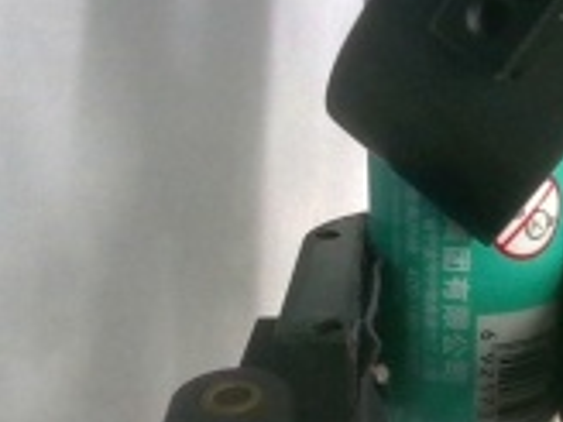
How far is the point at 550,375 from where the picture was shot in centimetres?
8.9

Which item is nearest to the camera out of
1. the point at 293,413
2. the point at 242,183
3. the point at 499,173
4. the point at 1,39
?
the point at 293,413

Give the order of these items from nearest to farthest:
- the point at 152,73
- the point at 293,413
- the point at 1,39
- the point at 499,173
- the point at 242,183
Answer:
the point at 293,413
the point at 499,173
the point at 1,39
the point at 152,73
the point at 242,183

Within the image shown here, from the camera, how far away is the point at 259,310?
0.598ft

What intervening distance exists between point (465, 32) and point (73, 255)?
0.293ft

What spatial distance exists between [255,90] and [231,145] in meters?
0.016

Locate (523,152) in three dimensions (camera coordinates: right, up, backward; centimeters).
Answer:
(2.9, 0.7, -8.6)

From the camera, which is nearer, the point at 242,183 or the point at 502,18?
the point at 502,18

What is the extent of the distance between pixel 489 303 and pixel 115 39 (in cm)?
9.8

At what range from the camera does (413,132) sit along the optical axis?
3.48 inches

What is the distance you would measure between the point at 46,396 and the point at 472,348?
85 millimetres

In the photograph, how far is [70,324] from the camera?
0.144 metres

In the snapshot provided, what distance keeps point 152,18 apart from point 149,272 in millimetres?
52

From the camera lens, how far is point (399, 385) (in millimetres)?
92

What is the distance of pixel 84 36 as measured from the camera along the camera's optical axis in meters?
0.146

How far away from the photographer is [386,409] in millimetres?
93

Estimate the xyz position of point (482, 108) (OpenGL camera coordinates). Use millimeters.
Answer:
(24, 12, -86)

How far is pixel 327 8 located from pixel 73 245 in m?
0.099

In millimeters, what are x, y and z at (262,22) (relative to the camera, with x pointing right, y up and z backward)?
(-4, 45, -184)

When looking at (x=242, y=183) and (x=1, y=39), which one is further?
(x=242, y=183)

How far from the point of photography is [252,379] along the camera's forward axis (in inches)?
2.83

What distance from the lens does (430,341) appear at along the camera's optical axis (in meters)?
0.087
